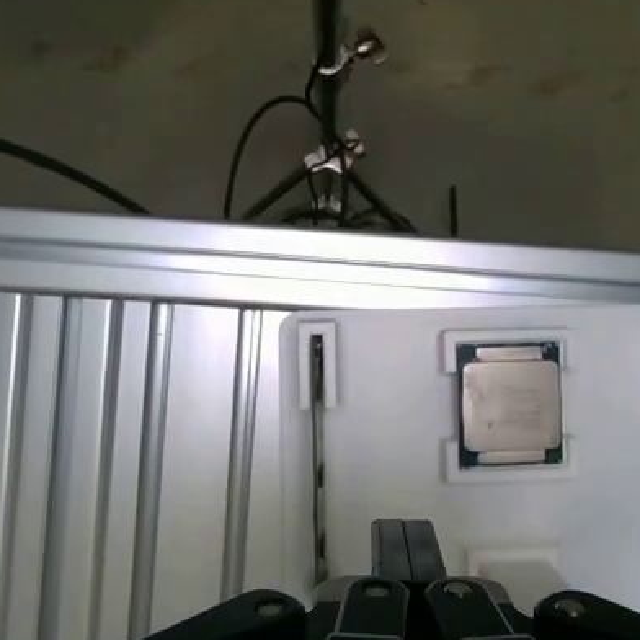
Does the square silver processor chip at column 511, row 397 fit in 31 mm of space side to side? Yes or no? no
